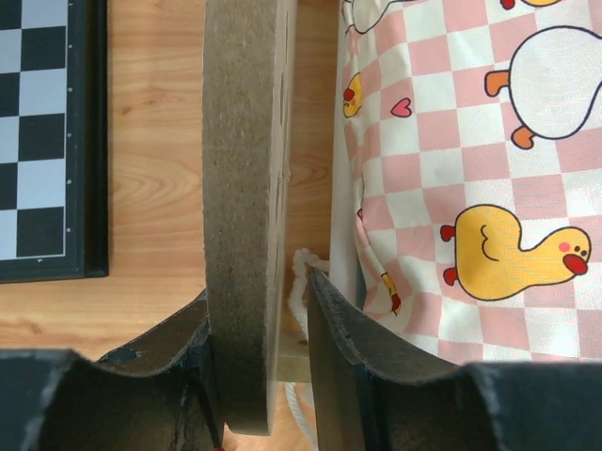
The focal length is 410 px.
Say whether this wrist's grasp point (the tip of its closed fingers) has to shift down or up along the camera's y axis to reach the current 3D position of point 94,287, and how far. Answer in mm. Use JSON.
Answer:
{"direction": "down", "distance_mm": 30}

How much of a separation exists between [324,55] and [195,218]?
0.173 metres

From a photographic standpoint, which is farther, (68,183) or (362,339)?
(68,183)

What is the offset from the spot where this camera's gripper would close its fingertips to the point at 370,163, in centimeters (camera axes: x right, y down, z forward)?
(4.1, -4.7, 3.4)

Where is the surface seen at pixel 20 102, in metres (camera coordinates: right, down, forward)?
(-0.213, -0.093, 0.293)

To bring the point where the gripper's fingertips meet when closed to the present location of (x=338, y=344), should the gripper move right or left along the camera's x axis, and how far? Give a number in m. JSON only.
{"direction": "right", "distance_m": 0.018}

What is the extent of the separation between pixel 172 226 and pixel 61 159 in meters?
0.094

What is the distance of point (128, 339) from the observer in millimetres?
307

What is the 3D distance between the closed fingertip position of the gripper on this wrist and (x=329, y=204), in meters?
0.182

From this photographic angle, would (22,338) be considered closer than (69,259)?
No

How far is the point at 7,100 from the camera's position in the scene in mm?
293

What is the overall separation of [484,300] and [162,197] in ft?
0.828

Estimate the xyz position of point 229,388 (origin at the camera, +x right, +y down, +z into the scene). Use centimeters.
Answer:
(-1.6, 3.7, 9.1)

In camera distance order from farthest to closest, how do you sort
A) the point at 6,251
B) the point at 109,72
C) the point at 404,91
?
the point at 109,72 → the point at 6,251 → the point at 404,91

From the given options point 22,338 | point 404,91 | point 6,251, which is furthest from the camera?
point 22,338

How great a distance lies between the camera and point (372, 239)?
182mm

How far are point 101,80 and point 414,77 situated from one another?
0.878 feet

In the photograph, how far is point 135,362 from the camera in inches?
2.61

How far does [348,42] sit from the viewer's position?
0.691ft

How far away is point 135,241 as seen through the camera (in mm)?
318

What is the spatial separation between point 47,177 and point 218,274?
0.270 m

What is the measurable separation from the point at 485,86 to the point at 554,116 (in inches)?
1.08

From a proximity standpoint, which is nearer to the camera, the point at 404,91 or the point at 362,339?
the point at 362,339

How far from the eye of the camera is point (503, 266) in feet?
0.509

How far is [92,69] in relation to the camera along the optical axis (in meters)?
0.312

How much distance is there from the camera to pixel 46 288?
0.310m

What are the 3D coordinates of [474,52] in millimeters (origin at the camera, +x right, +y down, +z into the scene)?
(71, -71, 170)
